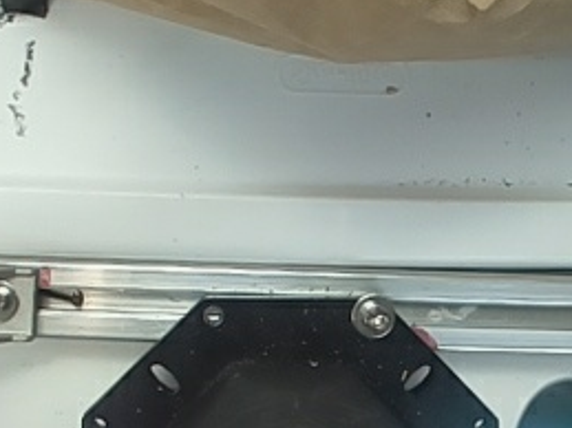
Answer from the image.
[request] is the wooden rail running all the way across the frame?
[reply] It's metal, not wooden, and yes.
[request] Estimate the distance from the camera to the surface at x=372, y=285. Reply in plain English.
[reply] Looks like 29.1 cm.
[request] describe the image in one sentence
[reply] A black angular plate with holes sits over a silver metal rail running across a scuffed white surface, with brown paper-like material along the top edge.
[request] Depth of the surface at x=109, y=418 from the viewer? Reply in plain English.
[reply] Close to 27.7 cm.
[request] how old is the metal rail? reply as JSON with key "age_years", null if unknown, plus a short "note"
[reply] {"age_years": null, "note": "can't tell age from a photo"}
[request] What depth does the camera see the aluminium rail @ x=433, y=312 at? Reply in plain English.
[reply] That's 29.3 cm.
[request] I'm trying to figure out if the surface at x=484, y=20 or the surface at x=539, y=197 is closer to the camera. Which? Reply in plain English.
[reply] Closer: the surface at x=484, y=20
